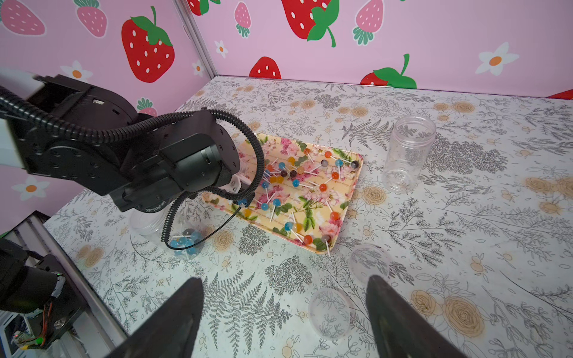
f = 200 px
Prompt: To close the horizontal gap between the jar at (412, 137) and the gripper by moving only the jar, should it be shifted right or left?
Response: left

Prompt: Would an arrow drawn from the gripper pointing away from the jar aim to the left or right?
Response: left

